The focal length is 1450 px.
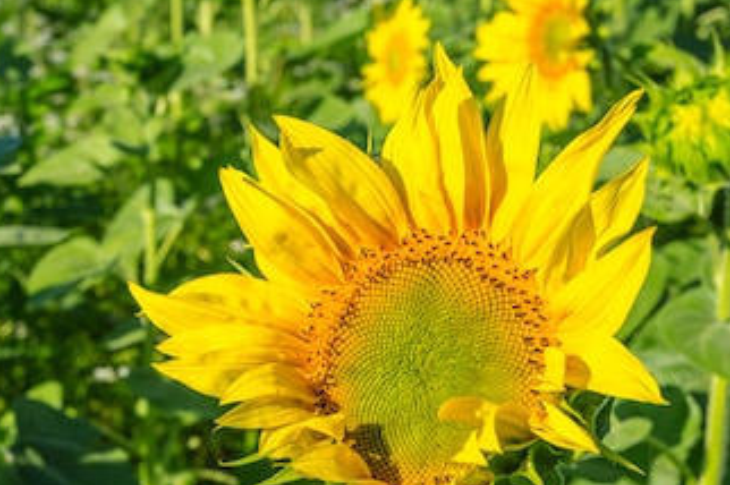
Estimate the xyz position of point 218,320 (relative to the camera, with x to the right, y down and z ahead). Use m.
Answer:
(-0.10, 0.05, 0.94)

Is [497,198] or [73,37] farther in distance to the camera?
[73,37]

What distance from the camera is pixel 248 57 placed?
2.59m

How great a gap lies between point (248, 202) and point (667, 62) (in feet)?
4.10

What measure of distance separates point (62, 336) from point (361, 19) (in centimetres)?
86

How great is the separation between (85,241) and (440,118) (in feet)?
4.73

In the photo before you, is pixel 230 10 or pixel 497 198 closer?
pixel 497 198

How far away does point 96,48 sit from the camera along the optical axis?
8.76 ft

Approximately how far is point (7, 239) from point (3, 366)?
72 centimetres

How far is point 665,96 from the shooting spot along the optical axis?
153cm

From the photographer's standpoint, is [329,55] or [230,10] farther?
[230,10]

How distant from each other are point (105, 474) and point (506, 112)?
47.5 inches

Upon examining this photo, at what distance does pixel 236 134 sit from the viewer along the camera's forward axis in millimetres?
3234

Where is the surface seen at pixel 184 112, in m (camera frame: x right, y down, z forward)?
(-0.36, -0.26, 2.92)

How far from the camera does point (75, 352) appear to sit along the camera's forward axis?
279 cm

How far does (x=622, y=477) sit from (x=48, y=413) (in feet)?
2.68

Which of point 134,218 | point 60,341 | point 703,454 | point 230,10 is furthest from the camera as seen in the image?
point 230,10

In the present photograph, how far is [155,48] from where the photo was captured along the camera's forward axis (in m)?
2.43

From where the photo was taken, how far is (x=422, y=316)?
92 centimetres

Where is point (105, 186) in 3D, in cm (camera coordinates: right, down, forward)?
(-56, -12, 313)

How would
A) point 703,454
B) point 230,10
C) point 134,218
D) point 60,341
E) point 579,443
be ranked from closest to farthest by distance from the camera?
point 579,443
point 703,454
point 134,218
point 60,341
point 230,10

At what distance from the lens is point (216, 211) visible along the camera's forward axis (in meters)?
2.96

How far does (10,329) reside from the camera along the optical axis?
2.87 m
